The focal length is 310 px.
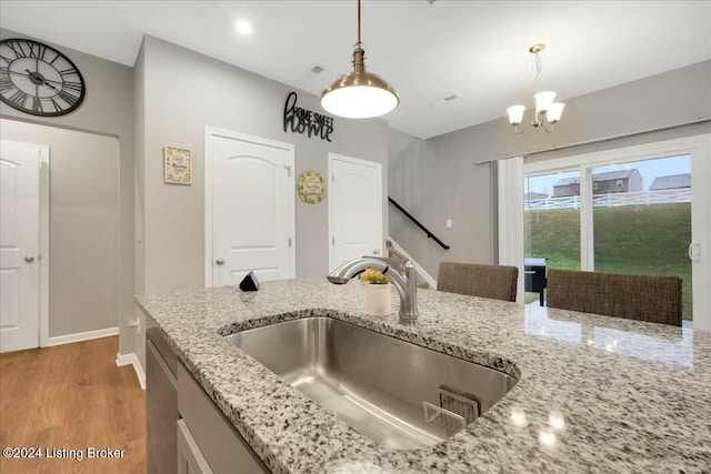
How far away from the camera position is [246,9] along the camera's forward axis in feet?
6.75

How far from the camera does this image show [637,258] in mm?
3133

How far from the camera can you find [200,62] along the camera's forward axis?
8.33ft

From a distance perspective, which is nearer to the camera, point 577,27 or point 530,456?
point 530,456

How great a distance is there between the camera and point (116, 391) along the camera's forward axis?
2311mm

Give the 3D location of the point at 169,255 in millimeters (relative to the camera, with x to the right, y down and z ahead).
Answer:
(-1407, 143, 2365)

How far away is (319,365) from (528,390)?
2.41ft

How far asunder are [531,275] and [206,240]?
3.69m

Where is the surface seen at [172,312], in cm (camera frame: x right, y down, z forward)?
(-63, 26, 108)

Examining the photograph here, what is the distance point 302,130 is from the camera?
3.15m

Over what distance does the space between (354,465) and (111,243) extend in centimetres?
434

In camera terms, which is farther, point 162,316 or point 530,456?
point 162,316

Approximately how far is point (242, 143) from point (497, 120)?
3119mm

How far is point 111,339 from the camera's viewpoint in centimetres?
347

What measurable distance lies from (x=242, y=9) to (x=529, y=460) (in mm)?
2617

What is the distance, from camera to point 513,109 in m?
2.70

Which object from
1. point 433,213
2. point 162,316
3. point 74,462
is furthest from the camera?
point 433,213

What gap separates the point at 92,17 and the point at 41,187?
201 centimetres

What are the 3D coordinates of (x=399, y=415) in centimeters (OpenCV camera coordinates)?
(12, 50, 88)

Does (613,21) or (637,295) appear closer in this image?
(637,295)

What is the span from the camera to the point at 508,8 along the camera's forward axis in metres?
2.04

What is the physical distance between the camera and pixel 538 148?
3652 millimetres

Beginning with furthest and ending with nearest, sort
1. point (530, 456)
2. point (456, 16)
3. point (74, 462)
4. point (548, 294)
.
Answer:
1. point (456, 16)
2. point (74, 462)
3. point (548, 294)
4. point (530, 456)
